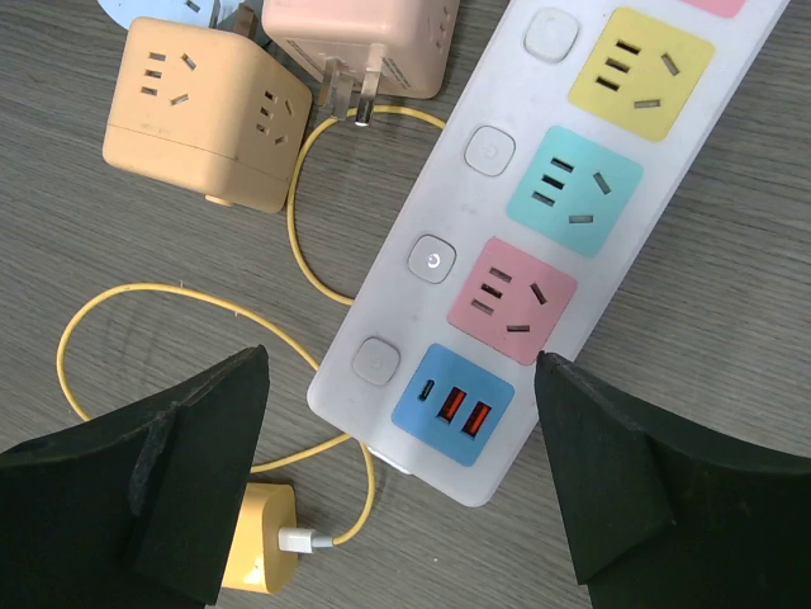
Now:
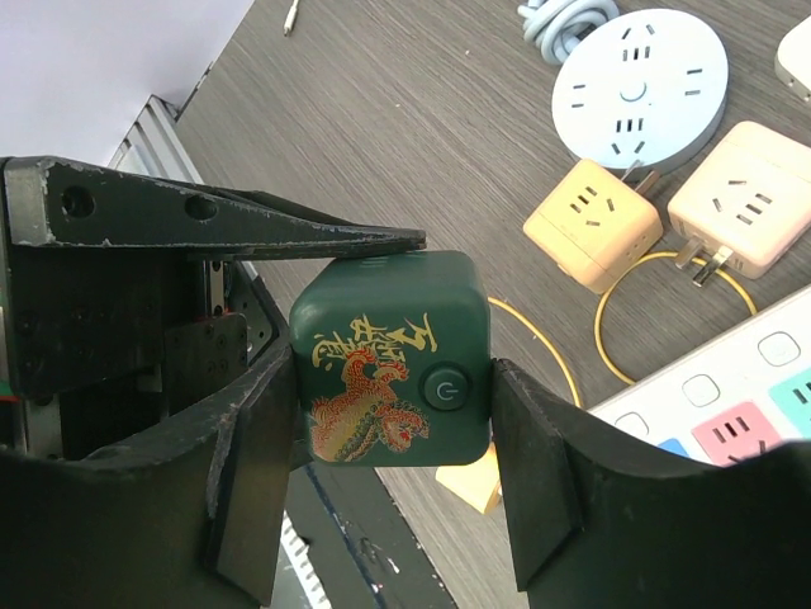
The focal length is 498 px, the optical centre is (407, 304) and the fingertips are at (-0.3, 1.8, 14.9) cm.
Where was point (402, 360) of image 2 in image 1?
out of view
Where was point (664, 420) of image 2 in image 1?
[411, 326]
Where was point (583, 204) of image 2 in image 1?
[156, 81]
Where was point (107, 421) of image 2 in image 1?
out of view
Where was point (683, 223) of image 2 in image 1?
[299, 46]
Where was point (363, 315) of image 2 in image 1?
out of view
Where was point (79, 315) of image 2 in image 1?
out of view
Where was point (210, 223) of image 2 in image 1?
out of view
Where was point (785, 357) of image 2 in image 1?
[501, 157]
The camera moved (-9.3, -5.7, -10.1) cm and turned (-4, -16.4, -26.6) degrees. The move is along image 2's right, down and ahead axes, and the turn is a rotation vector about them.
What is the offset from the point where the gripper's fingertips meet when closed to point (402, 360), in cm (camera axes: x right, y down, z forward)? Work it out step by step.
Same point in image 1: out of view, so can't triangulate
Depth ≈ 13.9 cm
Right of the camera = (x − centre x) × depth / focal length = (402 − 407) × 13.9 / 498 = -0.1 cm
Down from the camera = (y − centre y) × depth / focal length = (360 − 304) × 13.9 / 498 = 1.6 cm
From the fingertips = (right, down, depth) − fingertips = (-0.1, 1.6, 13.9) − (-0.3, 1.8, 14.9) = (0.2, -0.2, -1.0) cm
If I closed now, would that point be between the fingertips? yes
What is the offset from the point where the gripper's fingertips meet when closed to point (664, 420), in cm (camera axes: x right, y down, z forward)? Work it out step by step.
Same point in image 1: (411, 326)
Lens distortion: small
With the camera's turn undone = (411, 326) rotated by (4, 16.4, 26.6) degrees = (550, 325)
Shift in x = 550 − 664 = -114 px
Pixels from centre = 550 − 407 = 143 px
Depth = (focal length × move right − pixels from centre × move ahead) / shift = (498 × (-9.3) − 143 × (-10.1)) / (-114) = (-4631.4 − (-1444.3)) / (-114) = -3187.1 / (-114) = 28.0 cm
Right of the camera ≈ 14.6 cm
Down from the camera ≈ 6.6 cm
From the fingertips = (right, down, depth) − fingertips = (14.6, 6.6, 28.0) − (-0.3, 1.8, 14.9) = (14.9, 4.8, 13.1) cm
If I closed now, would that point be between the fingertips? no
